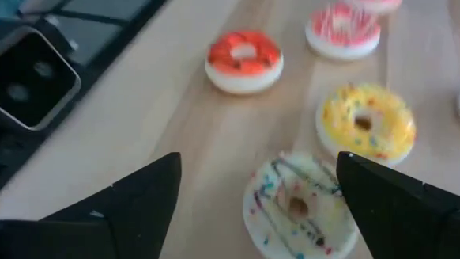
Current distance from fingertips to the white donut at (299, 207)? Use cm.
about 2.1 centimetres

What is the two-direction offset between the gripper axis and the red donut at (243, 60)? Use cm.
left by 0.9 centimetres and up by 3.6 centimetres

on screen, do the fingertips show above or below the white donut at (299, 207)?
above

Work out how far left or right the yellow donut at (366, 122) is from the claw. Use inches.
right by 2.1 inches

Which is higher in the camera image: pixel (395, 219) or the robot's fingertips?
the robot's fingertips

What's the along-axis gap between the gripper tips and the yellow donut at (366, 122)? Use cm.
about 2.9 centimetres

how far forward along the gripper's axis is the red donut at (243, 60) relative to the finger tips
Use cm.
about 6.2 centimetres

